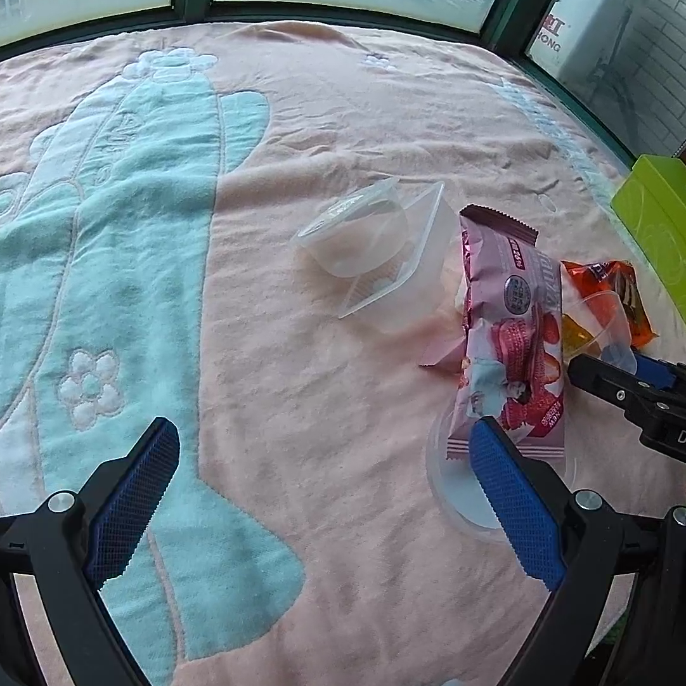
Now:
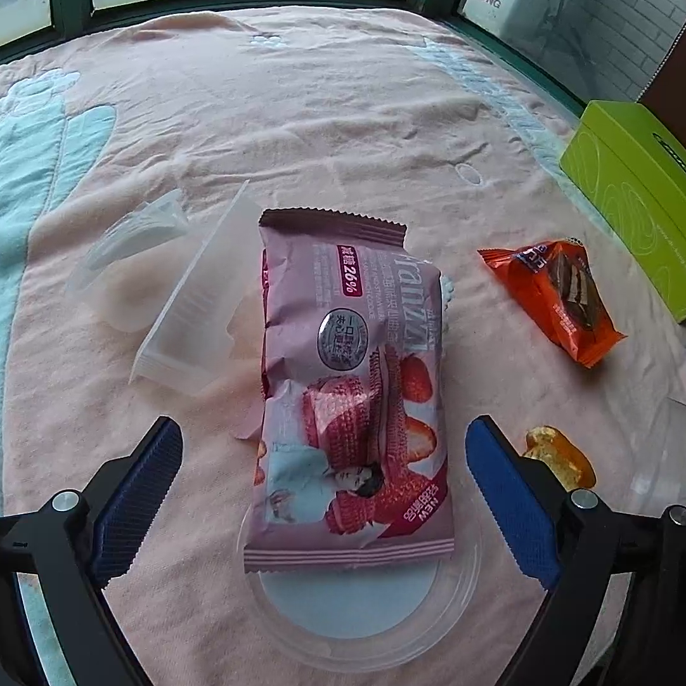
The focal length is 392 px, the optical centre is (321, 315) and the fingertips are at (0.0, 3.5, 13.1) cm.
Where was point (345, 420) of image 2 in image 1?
[518, 346]
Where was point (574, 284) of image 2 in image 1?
[627, 292]
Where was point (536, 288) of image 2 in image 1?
[600, 293]
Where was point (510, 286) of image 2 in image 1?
[582, 290]
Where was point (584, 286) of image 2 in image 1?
[633, 295]
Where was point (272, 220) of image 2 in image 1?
[470, 212]
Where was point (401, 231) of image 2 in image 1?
[534, 235]
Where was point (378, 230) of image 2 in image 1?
[523, 232]
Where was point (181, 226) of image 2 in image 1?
[404, 204]
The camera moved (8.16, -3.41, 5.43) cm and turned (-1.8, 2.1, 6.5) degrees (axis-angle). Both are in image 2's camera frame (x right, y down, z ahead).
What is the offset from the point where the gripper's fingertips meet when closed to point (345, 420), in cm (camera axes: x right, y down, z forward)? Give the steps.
Same point in image 1: (518, 346)
Lens distortion: too large to triangulate
Estimated depth ≈ 12.1 cm
Right of the camera = (x - centre x) * depth / focal length = (345 - 321) * 12.1 / 392 = 0.7 cm
Down from the camera = (y - centre y) * depth / focal length = (420 - 315) * 12.1 / 392 = 3.2 cm
Offset = (right, down, depth) - fingertips = (0.7, 3.2, 12.1) - (0.0, 3.5, 13.1) = (0.7, -0.3, -1.0) cm
Is that point where the fingertips would close? yes
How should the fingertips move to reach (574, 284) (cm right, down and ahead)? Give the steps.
Same point in image 1: (627, 292)
Lens distortion: too large to triangulate
Estimated depth ≈ 19.0 cm
Right of the camera ≈ 14.6 cm
Down from the camera ≈ -1.8 cm
Offset = (right, down, depth) - fingertips = (14.6, -1.8, 19.0) - (0.0, 3.5, 13.1) = (14.6, -5.3, 5.9) cm
Is that point where the fingertips would close? no
